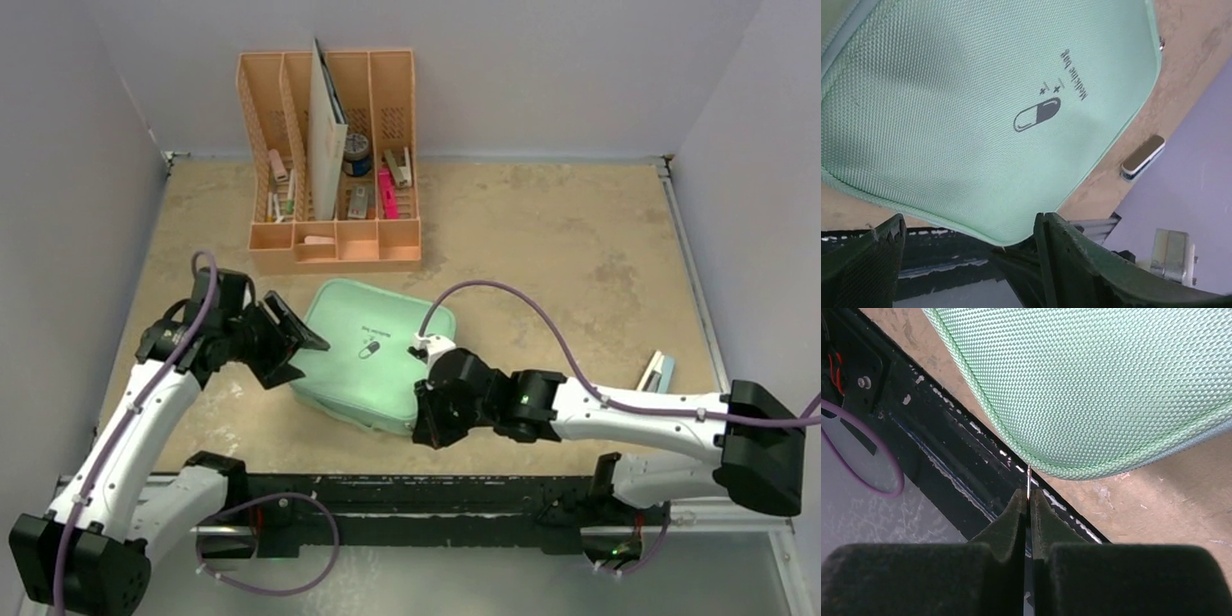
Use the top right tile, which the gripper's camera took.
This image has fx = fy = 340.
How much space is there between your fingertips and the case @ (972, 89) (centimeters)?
Close to 7.4 centimetres.

